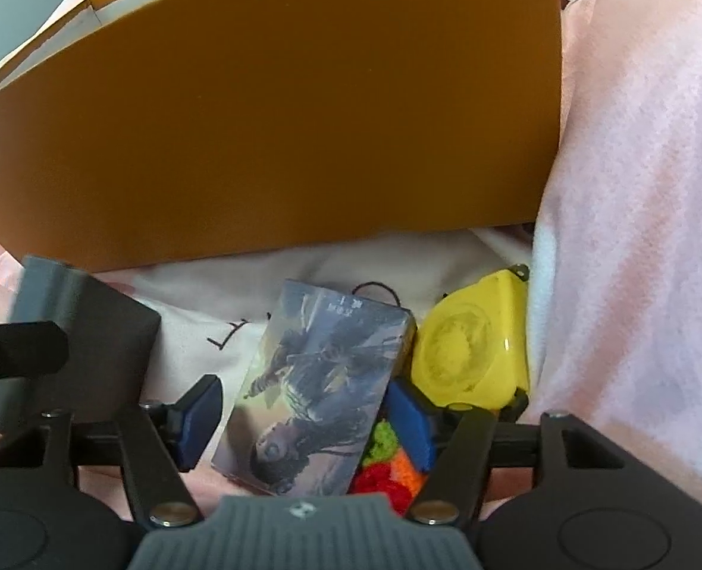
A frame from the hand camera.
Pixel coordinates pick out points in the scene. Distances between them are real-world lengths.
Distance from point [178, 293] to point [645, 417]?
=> It's about 8.0 inches.
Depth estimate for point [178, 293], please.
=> It's roughly 8.3 inches from the lens.
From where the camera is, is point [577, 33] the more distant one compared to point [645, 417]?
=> Yes
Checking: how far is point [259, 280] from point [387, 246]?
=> approx 2.4 inches
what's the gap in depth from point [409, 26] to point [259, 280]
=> 3.5 inches, approximately.
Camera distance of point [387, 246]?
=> The depth is 7.7 inches.
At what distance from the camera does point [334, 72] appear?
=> Around 4.9 inches.
